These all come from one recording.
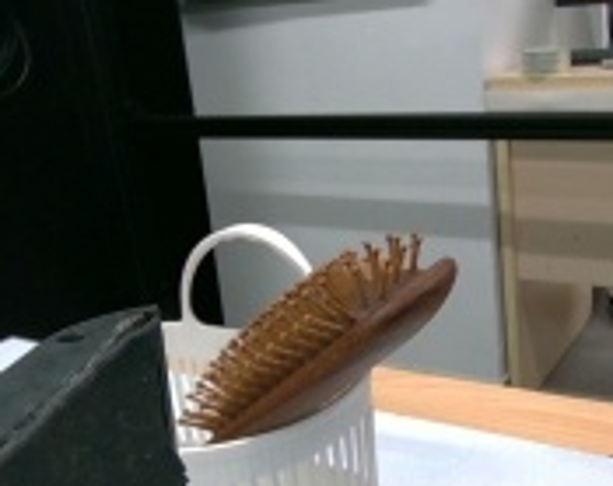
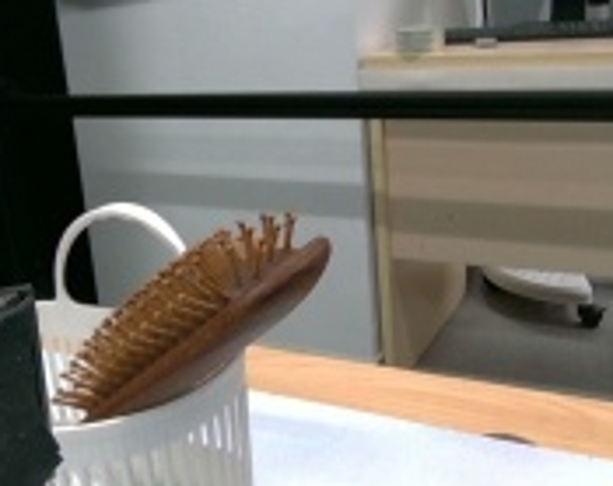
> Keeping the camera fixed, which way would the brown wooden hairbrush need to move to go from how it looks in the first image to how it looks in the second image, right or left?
left
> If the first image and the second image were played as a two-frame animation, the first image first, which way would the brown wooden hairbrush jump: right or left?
left
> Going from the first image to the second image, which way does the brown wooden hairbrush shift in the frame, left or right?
left
